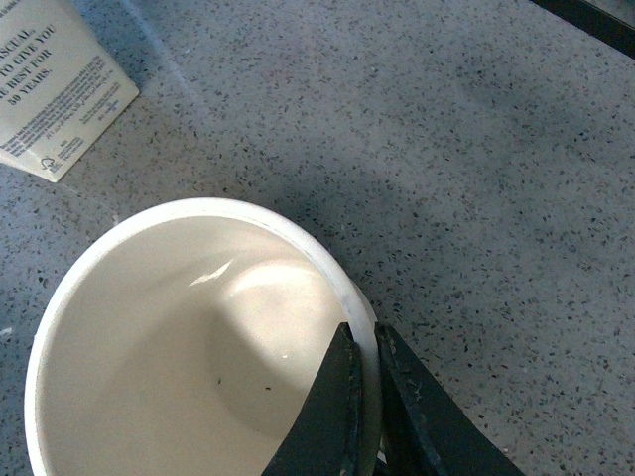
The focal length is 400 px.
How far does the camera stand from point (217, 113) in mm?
225

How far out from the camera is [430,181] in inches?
8.01

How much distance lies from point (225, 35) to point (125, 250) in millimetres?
185

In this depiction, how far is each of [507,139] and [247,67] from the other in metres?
0.151

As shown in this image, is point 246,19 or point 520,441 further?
point 246,19

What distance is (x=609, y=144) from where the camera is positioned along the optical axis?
20.1 centimetres

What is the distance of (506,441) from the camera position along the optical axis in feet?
0.561

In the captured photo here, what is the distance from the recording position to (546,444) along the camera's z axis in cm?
16.9

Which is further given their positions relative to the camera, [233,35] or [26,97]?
[233,35]

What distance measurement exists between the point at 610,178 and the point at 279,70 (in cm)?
18.5

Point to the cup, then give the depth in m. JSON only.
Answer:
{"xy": [150, 338], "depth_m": 0.137}

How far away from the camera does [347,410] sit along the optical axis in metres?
0.069

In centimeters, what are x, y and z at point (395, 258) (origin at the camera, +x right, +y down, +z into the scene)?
(3.8, 0.8, 19.5)

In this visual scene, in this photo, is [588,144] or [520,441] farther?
[588,144]

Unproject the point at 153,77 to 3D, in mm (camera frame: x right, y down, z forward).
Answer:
(-99, -99, 236)

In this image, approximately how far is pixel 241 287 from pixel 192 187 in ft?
0.263

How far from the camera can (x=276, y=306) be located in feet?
0.532

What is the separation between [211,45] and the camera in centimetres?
23.8
